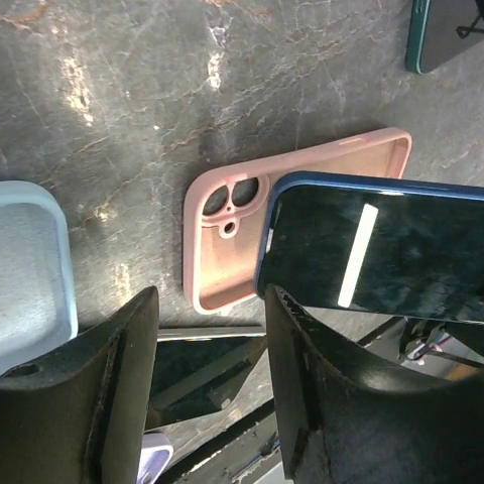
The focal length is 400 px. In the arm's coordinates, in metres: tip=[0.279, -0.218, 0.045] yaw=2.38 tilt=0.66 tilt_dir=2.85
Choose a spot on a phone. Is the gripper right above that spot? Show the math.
Phone: at (401, 247)
Where the gripper would land: (162, 246)
Gap right in the image: about 0.073 m
Gap up in the image: about 0.009 m
Image right, in the arm's axes = (cos(yaw), sin(yaw)) = (cos(2.38), sin(2.38)) = (-0.724, 0.690)
Image up, in the arm's axes = (-sin(yaw), cos(yaw)) = (-0.690, -0.724)
Move = gap right * image right + gap up * image up = 0.073 * (-0.724, 0.690) + 0.009 * (-0.690, -0.724) = (-0.059, 0.044) m
New position = tip + move = (0.279, -0.218) + (-0.059, 0.044) = (0.220, -0.174) m
Length of the move = sqrt((-0.059)^2 + 0.044^2) = 0.074 m
Lined up (within 0.02 m)? 0.074 >= 0.02, so no
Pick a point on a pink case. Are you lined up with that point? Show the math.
Pink case: at (220, 257)
Where the gripper would land: (162, 246)
Gap right in the image: about 0.029 m
Gap up in the image: about -0.016 m
Image right, in the arm's axes = (cos(yaw), sin(yaw)) = (cos(2.38), sin(2.38)) = (-0.724, 0.690)
Image up, in the arm's axes = (-sin(yaw), cos(yaw)) = (-0.690, -0.724)
Move = gap right * image right + gap up * image up = 0.029 * (-0.724, 0.690) + (-0.016) * (-0.690, -0.724) = (-0.010, 0.032) m
New position = tip + move = (0.279, -0.218) + (-0.010, 0.032) = (0.269, -0.186) m
Length of the move = sqrt((-0.010)^2 + 0.032^2) = 0.034 m
Lined up (within 0.02 m)? 0.034 >= 0.02, so no
